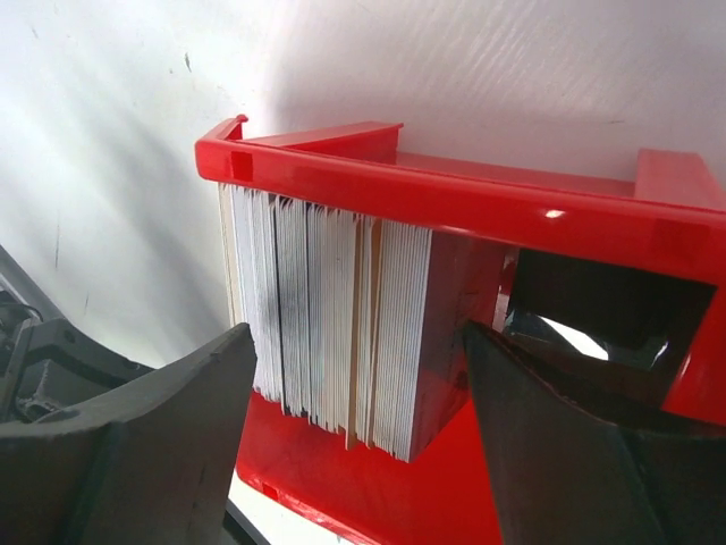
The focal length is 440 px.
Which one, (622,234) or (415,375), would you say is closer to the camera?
(622,234)

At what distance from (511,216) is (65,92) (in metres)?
0.288

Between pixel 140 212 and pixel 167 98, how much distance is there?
0.256ft

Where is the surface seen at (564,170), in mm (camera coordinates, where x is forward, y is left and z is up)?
(140, -64, 31)

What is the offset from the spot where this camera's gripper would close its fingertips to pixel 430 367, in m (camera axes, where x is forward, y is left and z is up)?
(-0.016, -0.022, -0.011)

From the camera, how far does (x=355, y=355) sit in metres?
0.137

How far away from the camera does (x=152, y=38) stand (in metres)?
0.211

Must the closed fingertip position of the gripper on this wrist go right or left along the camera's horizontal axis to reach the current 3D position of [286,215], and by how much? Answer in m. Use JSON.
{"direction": "left", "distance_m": 0.021}

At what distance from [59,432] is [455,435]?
0.427 feet

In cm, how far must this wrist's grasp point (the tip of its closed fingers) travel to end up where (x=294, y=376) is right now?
3.0

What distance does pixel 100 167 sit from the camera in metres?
0.271

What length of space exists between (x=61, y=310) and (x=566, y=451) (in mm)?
405

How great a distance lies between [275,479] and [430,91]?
5.68 inches

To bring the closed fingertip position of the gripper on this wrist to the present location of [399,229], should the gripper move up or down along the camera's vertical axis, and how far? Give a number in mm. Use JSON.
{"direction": "up", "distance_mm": 28}

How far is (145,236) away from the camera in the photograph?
0.895ft

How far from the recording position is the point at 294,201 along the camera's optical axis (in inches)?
4.99

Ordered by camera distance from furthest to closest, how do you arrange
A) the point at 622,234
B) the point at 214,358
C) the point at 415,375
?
the point at 415,375
the point at 214,358
the point at 622,234

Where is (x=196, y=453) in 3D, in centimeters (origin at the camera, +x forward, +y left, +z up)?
(9.6, 3.6, -4.0)

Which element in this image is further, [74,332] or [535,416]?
[74,332]

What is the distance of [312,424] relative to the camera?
164 millimetres

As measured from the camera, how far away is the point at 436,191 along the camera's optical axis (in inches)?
3.37

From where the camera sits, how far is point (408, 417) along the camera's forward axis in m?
0.136

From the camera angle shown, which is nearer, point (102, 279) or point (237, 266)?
point (237, 266)

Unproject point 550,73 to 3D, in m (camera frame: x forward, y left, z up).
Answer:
(0.133, -0.057, 0.059)

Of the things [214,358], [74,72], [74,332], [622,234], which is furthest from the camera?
[74,72]

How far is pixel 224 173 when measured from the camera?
0.376ft
